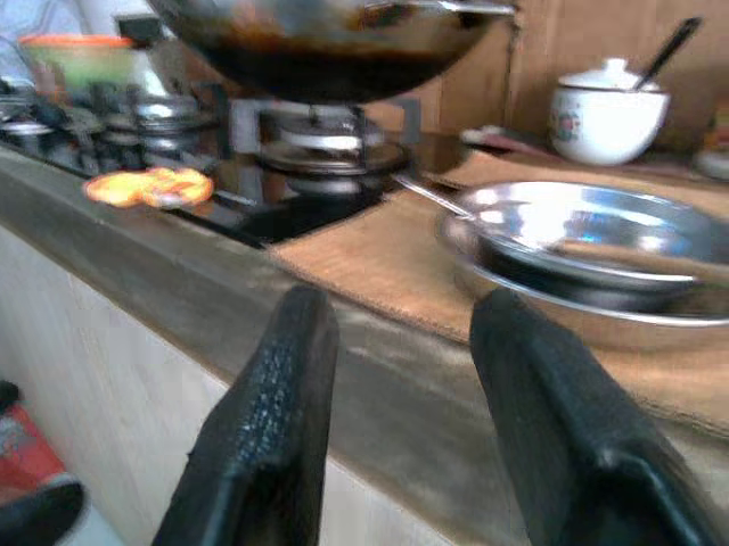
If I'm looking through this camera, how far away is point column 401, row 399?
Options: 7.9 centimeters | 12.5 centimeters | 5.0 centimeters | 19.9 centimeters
19.9 centimeters
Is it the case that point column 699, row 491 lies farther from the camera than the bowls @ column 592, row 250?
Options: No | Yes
No
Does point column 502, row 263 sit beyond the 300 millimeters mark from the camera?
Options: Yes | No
No
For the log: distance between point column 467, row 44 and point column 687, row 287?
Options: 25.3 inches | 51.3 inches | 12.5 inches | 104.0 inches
12.5 inches
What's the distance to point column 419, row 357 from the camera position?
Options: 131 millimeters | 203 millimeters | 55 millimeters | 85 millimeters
203 millimeters
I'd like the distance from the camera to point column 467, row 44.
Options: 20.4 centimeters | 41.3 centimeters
41.3 centimeters
